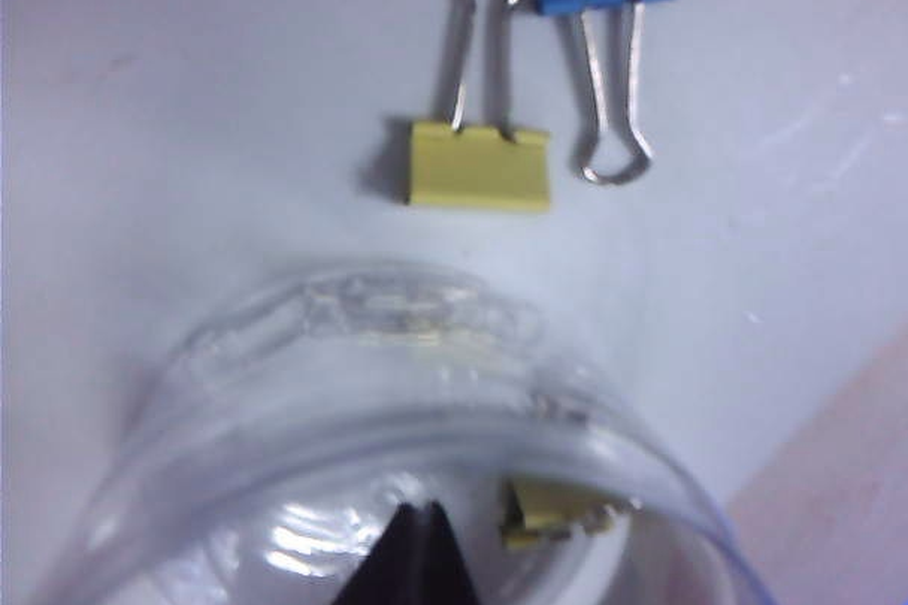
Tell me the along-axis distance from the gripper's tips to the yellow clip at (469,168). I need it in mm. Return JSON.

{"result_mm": 49}

